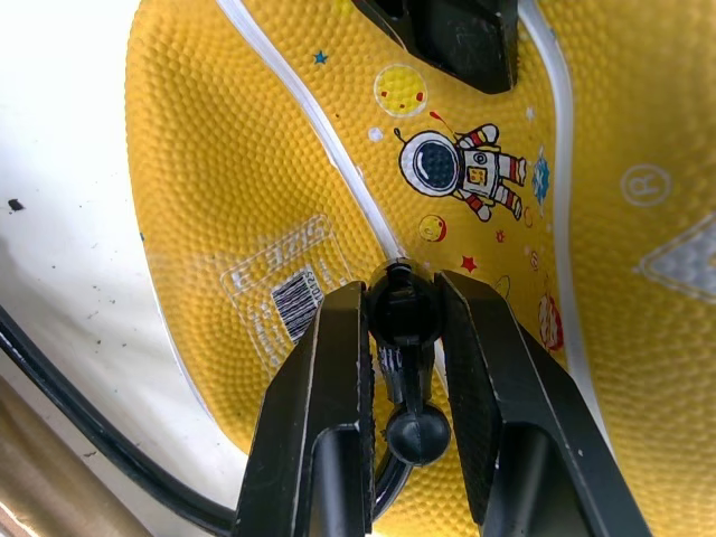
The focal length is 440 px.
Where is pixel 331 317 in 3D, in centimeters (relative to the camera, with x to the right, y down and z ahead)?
(-0.5, 1.0, 8.2)

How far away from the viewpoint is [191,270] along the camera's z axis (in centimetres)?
10.9

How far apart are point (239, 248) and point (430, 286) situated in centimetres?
4.8

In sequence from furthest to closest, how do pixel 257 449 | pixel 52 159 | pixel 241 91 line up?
pixel 52 159 > pixel 241 91 > pixel 257 449

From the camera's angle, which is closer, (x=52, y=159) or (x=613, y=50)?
(x=613, y=50)

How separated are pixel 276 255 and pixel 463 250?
0.156ft

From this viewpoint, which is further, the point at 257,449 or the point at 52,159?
the point at 52,159

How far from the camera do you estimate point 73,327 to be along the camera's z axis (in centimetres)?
16.6

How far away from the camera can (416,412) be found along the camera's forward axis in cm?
10.0

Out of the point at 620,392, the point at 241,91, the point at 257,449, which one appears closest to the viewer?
the point at 257,449

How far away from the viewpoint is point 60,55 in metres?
0.150

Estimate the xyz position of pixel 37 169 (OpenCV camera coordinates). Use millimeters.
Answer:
(-115, -34, 154)

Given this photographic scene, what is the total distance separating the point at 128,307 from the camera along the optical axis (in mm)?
171

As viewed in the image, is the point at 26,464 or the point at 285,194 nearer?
the point at 285,194

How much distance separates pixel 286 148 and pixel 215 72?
24 millimetres

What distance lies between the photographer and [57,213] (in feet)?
0.520

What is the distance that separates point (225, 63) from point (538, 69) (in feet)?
0.225

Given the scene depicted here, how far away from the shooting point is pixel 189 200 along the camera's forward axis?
10.5 cm

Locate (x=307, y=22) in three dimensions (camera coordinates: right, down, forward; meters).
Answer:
(-0.012, -0.053, 0.096)

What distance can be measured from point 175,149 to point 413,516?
10.7 cm

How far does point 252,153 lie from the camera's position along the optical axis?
110mm

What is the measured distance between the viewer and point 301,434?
2.40 inches

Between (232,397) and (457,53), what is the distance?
10.0 cm
